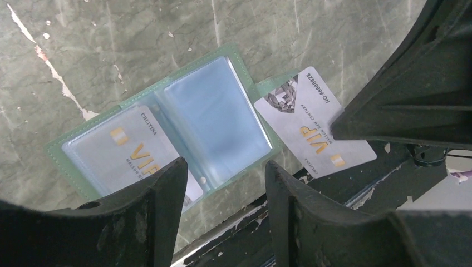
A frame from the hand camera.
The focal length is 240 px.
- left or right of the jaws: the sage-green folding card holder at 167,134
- Pretty sure it's left.
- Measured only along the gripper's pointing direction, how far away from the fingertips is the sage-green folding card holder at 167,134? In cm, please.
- The sage-green folding card holder at 167,134: 3.5cm.
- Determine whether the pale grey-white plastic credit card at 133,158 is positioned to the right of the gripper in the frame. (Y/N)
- N
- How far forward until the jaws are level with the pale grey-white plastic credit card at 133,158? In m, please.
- Around 0.015m to go.
